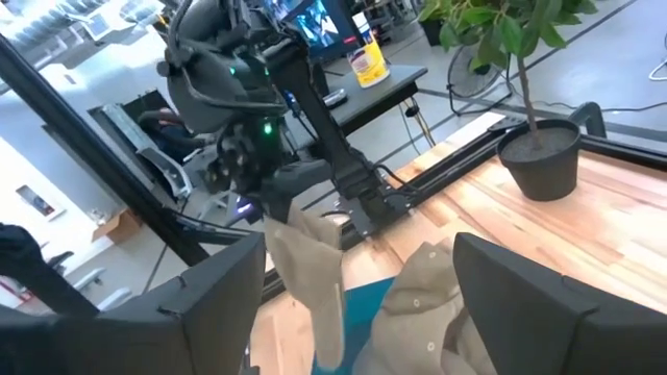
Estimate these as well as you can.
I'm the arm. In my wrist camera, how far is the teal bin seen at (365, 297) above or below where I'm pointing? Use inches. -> Target offset 11 inches down.
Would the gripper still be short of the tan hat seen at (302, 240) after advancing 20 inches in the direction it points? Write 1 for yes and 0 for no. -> 0
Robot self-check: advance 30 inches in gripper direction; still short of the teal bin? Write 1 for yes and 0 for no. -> 0
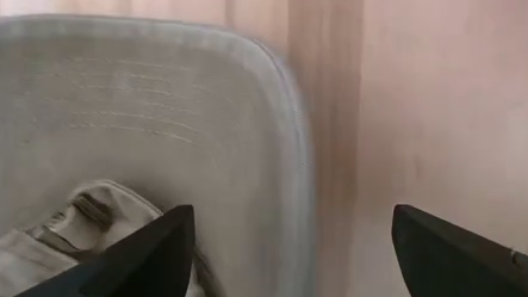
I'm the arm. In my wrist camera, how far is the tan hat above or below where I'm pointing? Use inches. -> Target offset 1 inch up.
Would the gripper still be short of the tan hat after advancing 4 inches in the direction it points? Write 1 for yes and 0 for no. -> 0
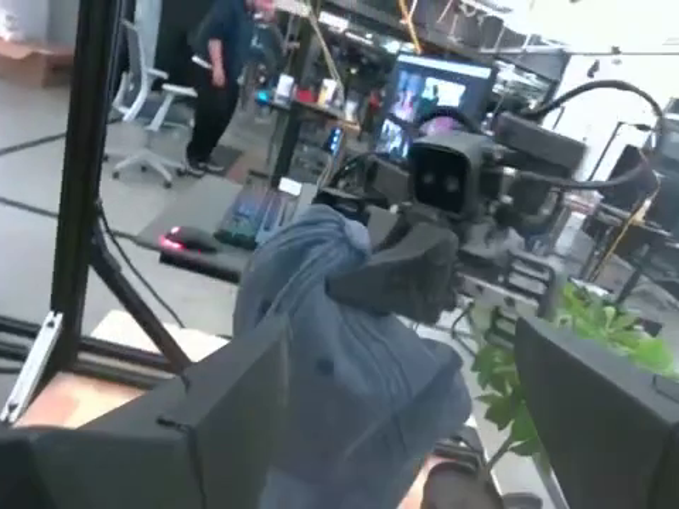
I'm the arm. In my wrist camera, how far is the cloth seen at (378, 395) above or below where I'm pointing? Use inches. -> Target offset 4 inches down.
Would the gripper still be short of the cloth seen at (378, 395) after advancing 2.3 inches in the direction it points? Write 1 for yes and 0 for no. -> 1
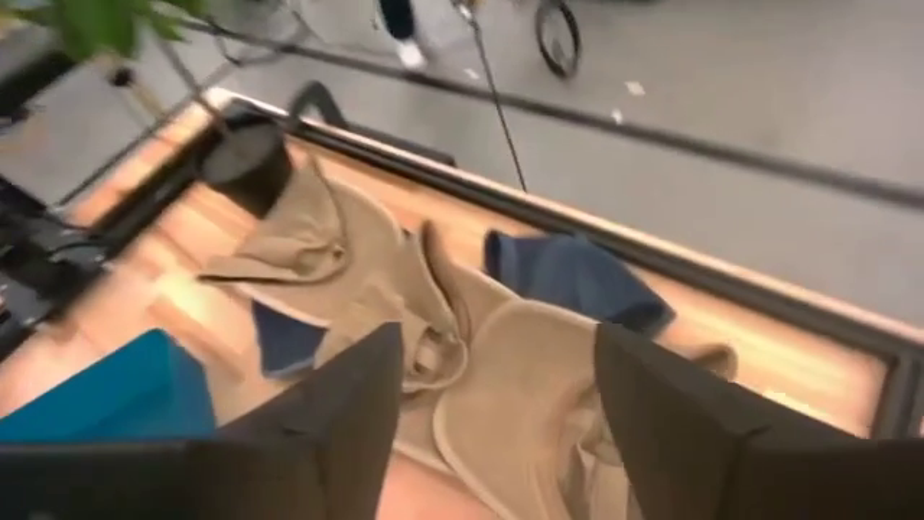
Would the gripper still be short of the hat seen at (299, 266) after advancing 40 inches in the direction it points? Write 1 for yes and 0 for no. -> 0
